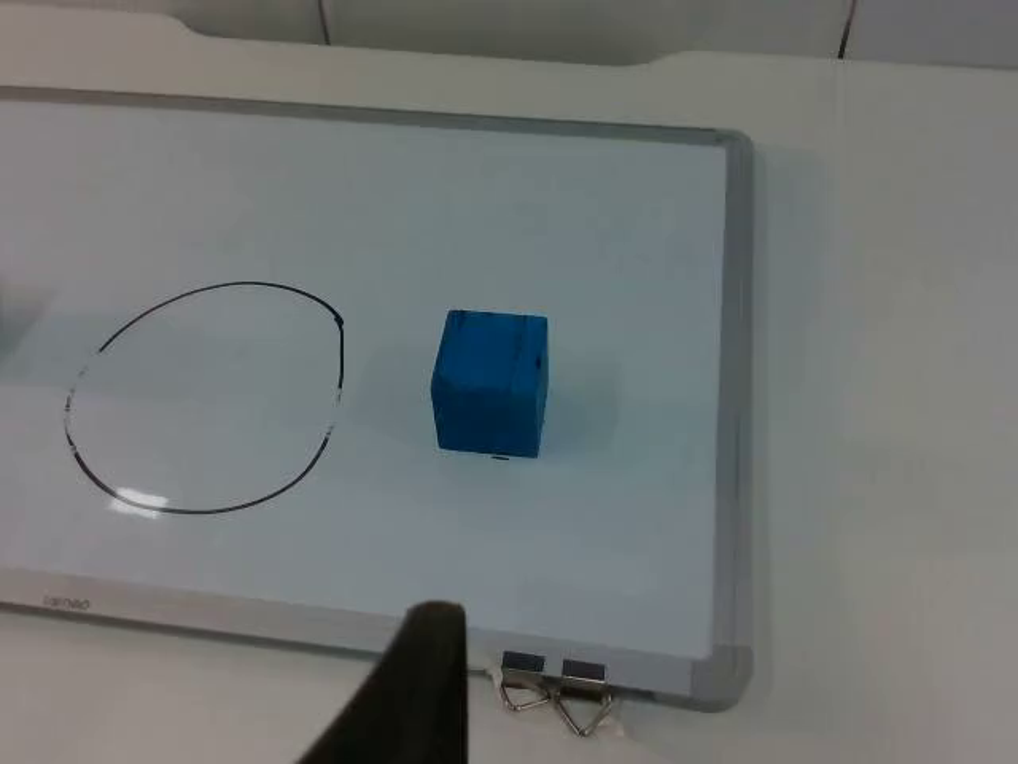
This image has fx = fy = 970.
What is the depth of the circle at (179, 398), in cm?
50.6
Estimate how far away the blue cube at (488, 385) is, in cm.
47.1
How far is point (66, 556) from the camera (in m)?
0.447
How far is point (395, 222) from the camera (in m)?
0.593
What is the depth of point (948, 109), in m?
0.655
